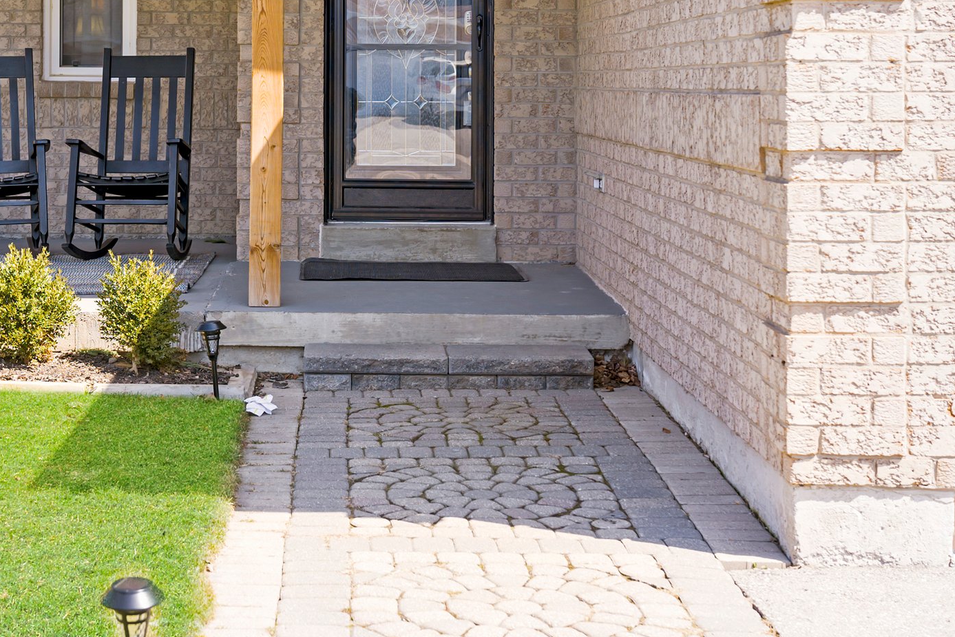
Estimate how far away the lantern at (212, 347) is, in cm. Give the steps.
Edge pixels: (222, 323), (215, 398)
Real size ≈ 30.1 cm
Apparent size = sqrt((222 - 215)^2 + (398 - 323)^2) = 75 px
Focal length ≈ 1800 px
Depth = focal length * real size / apparent size = 1800 * 30.1 / 75 = 722.4 cm
